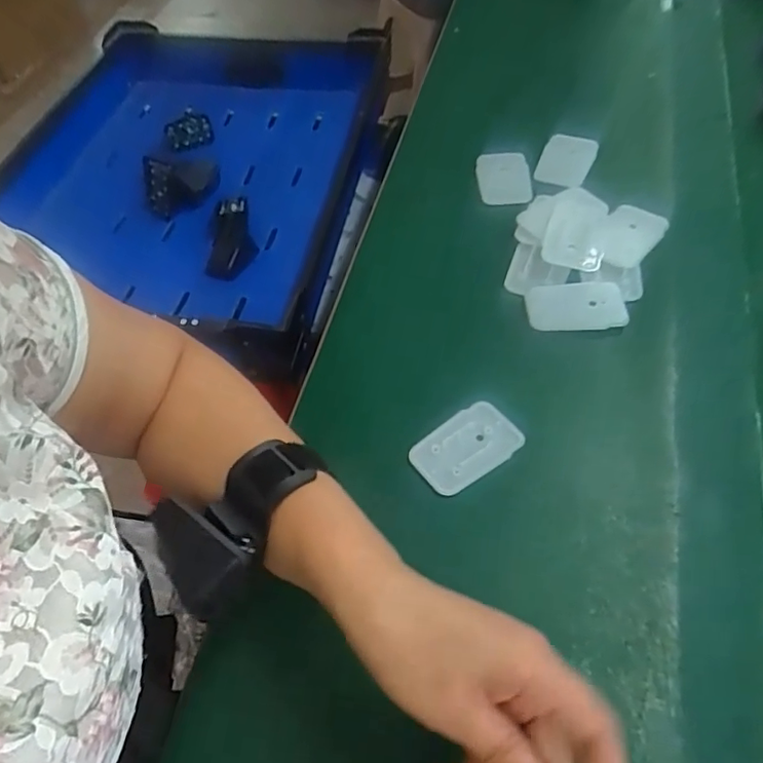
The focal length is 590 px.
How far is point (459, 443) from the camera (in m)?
0.380
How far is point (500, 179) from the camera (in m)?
0.520
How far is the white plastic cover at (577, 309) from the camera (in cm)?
43.6
